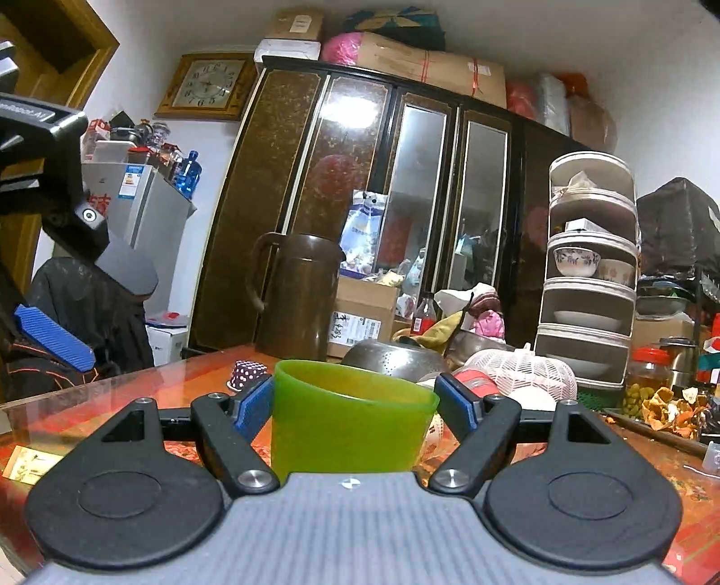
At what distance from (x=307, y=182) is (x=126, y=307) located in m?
0.860

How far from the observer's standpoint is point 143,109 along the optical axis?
1.637 meters

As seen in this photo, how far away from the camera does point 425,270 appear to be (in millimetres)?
1372

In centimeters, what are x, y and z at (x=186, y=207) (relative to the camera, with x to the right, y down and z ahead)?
(-98.8, -54.7, 173.7)

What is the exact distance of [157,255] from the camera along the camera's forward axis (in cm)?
149.5

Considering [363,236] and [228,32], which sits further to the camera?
[228,32]

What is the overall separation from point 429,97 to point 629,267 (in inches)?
49.93

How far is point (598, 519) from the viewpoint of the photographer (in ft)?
0.113

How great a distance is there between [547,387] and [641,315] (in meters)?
0.773

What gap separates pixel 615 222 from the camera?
564 mm

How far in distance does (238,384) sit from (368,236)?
3.311 ft

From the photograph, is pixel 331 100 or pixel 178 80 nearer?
pixel 331 100

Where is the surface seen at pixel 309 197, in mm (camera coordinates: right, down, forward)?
(-186, -425, 1331)

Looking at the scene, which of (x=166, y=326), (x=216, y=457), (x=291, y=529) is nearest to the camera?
(x=291, y=529)

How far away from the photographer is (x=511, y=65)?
1.508 m

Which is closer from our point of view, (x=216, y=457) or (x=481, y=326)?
(x=216, y=457)

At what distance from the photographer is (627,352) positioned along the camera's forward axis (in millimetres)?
536

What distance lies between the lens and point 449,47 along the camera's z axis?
1.507 m

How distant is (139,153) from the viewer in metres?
1.200

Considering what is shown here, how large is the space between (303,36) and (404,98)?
693mm

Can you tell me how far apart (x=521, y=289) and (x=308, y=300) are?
1.080m

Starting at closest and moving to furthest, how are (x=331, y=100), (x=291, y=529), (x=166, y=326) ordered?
(x=291, y=529), (x=166, y=326), (x=331, y=100)

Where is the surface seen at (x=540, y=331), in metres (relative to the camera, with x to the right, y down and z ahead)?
(0.425, 0.069, 0.683)
